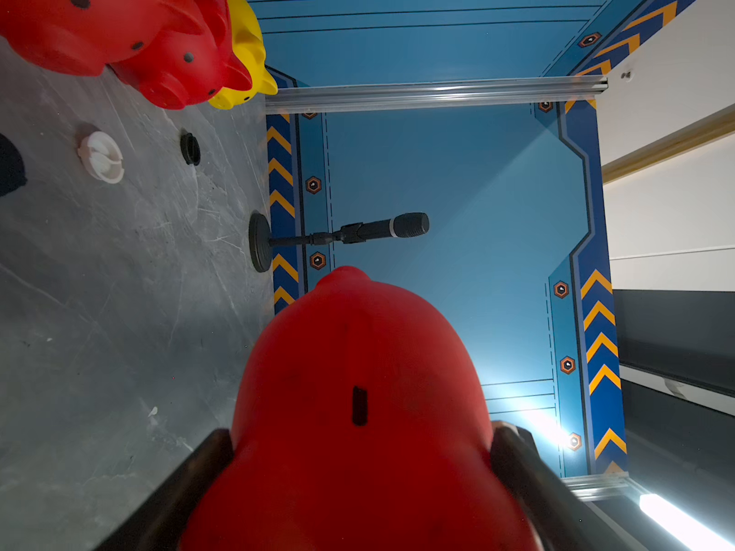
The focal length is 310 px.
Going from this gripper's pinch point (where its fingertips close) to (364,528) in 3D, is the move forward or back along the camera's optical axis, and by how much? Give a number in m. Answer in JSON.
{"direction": "back", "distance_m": 0.028}

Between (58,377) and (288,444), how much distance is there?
8.56 inches

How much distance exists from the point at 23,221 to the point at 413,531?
256mm

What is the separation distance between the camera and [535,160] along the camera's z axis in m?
0.88

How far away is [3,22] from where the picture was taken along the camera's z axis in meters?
0.13

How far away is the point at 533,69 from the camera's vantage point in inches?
31.95

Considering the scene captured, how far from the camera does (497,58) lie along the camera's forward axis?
2.505 ft

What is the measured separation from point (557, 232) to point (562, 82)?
387 mm

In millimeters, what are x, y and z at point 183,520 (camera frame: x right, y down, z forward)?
(-40, 50, 68)

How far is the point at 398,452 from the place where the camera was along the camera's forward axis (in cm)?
7.8

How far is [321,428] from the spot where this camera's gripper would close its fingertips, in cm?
2.2

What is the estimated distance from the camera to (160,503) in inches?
2.54

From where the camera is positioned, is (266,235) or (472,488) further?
(266,235)

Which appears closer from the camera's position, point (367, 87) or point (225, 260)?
point (225, 260)

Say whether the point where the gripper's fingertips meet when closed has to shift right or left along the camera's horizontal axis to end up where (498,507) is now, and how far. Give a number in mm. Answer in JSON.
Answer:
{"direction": "right", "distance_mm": 31}

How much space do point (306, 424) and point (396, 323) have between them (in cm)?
3.8

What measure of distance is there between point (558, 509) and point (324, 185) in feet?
2.78

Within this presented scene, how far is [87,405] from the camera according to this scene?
21.9cm

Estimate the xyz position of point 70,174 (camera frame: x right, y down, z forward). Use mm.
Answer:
(-209, -67, 214)

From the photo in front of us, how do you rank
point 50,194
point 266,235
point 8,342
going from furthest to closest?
point 266,235, point 50,194, point 8,342

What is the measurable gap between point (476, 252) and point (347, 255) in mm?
358

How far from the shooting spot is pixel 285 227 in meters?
0.84

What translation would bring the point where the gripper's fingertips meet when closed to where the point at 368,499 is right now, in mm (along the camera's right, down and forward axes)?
(1, -1, -25)

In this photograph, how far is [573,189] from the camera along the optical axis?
88.3 cm

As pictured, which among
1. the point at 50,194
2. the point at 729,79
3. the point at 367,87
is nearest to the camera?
the point at 50,194

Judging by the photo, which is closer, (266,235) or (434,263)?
(266,235)

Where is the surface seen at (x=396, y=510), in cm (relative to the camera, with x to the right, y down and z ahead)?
(0.6, 4.9, 7.0)
